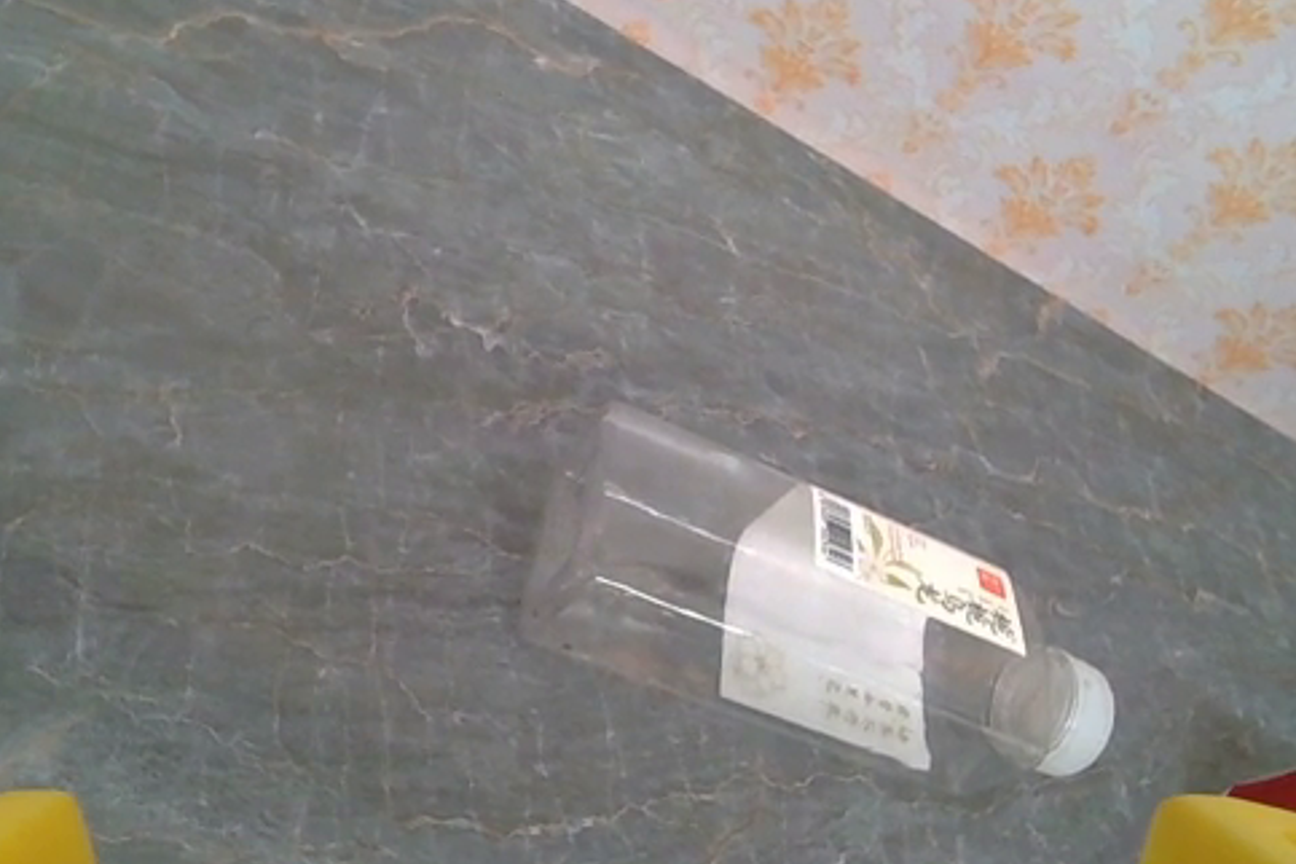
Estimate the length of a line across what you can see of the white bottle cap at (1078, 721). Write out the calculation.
Actual span ≈ 3.6 cm
Edges: (1071, 773), (1086, 664)
Span in the image = sqrt((1086 - 1071)^2 + (773 - 664)^2) = 110 px
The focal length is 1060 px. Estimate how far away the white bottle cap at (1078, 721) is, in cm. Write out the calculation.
Depth = focal length * actual span / span in the image = 1060 * 3.6 / 110 = 34.7 cm
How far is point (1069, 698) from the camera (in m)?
0.335
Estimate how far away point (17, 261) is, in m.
0.306
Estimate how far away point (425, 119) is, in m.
0.412
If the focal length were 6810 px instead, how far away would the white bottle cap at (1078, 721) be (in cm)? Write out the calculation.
Depth = focal length * actual span / span in the image = 6810 * 3.6 / 110 = 222.9 cm
